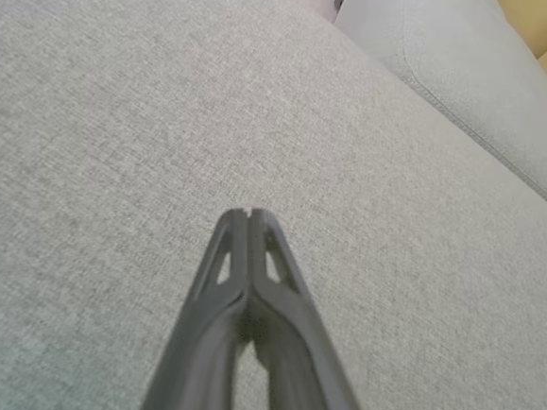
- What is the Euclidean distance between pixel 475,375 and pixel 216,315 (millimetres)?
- It's about 172 mm.
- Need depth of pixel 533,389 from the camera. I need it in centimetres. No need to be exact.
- That's 22 cm.
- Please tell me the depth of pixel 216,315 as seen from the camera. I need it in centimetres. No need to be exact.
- Maybe 7 cm.
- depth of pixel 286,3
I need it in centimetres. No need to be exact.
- Approximately 35 cm.
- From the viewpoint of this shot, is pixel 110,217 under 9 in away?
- yes
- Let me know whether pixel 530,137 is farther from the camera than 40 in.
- no
